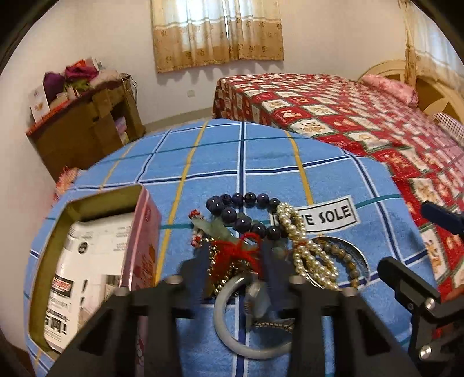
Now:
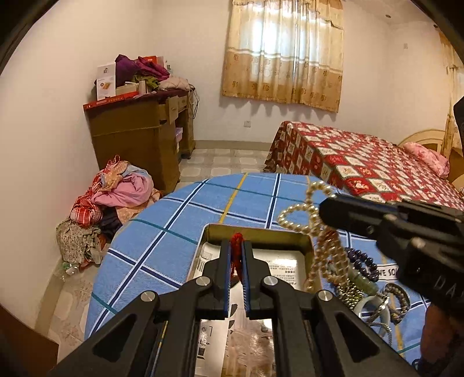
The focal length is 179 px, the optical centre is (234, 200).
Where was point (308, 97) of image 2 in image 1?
[247, 52]
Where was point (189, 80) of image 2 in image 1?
[120, 70]
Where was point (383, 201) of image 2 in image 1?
[322, 124]
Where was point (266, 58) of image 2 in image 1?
[196, 25]
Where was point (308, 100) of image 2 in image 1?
[248, 54]
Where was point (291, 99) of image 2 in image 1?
[229, 58]
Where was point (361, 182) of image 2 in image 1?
[291, 111]
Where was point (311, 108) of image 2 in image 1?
[253, 62]
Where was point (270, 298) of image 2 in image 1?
on the gripper
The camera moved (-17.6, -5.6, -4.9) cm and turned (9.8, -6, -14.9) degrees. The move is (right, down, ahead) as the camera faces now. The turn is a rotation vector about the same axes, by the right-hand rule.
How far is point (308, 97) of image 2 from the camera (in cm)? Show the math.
In image 1: (247, 52)
Lens distortion: too large to triangulate
Depth by eye: about 173.8 cm
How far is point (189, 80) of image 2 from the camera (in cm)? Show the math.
In image 1: (120, 70)
Lens distortion: too large to triangulate
Depth by eye: about 169.2 cm
